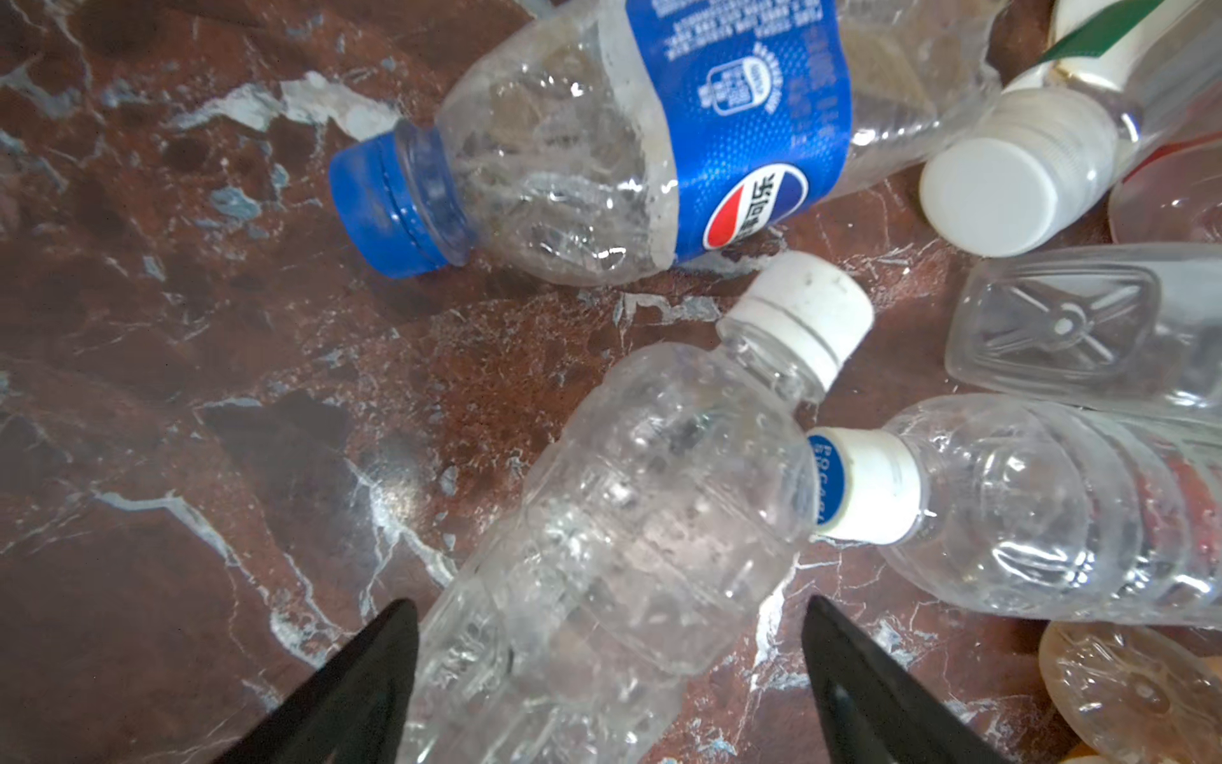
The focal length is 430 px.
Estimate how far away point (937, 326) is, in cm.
16.3
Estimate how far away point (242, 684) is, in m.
0.131
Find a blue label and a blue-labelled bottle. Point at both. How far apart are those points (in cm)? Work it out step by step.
Blue label: pixel (744, 62), depth ≈ 8.8 cm
Blue-labelled bottle: pixel (651, 125), depth ≈ 8.9 cm
Gap in the image plane ≈ 2.2 cm
Depth gap = 8.9 - 8.8 = 0.1 cm
Total distance = √(gap in the image plane² + depth gap²) = √(2.2² + 0.1²) = 2.2 cm
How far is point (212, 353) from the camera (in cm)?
11.7
